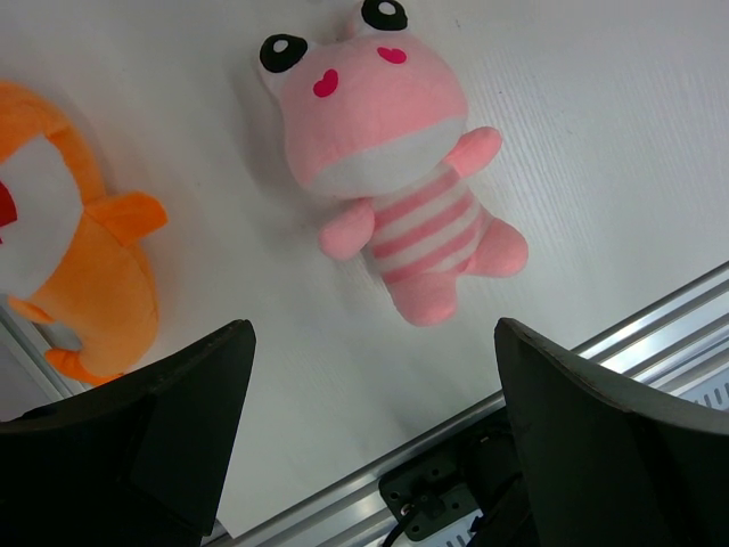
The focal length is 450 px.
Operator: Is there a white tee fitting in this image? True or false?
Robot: False.
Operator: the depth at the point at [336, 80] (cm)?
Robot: 23.2
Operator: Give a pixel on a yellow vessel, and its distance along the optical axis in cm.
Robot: Not in the image.
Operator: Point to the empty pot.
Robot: Can't see any empty pot.
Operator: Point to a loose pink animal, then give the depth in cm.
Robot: [387, 171], 25.1 cm
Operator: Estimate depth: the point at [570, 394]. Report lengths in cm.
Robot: 9.1
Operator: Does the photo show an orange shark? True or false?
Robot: True.
